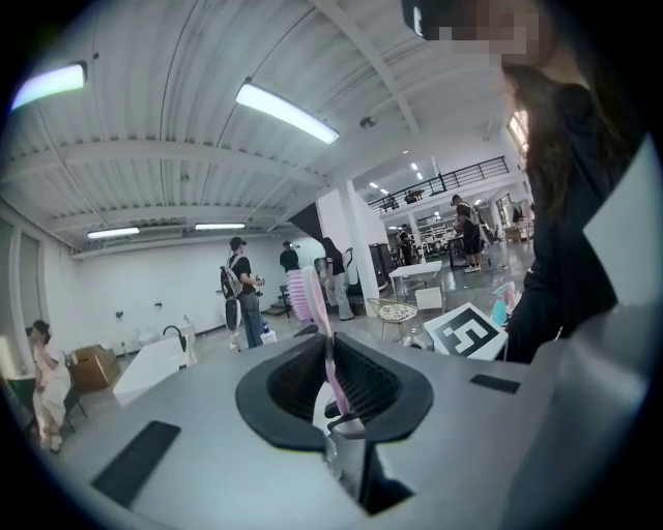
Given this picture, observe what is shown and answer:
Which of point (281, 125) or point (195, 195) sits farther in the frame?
point (195, 195)

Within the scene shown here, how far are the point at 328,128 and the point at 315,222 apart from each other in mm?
2847

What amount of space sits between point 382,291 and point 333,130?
289.3cm

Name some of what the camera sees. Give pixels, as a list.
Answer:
- toothbrush (310, 300)

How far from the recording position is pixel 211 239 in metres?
3.535

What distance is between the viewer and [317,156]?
2258 millimetres

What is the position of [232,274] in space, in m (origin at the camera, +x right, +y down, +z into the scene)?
(-1.304, 0.194, 1.888)

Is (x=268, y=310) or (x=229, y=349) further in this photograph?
(x=268, y=310)

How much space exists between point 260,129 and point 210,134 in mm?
589

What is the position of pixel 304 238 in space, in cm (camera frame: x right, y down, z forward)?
(-89.3, -75.3, 528.0)

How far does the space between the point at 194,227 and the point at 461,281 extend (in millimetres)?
5844

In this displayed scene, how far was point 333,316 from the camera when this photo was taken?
3.221 meters

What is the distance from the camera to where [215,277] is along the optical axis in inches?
143.85

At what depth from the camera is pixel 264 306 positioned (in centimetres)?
428.6

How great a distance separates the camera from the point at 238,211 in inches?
126.19

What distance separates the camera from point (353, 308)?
3.078 metres

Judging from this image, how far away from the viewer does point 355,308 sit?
304.0 centimetres

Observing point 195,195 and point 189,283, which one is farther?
point 189,283
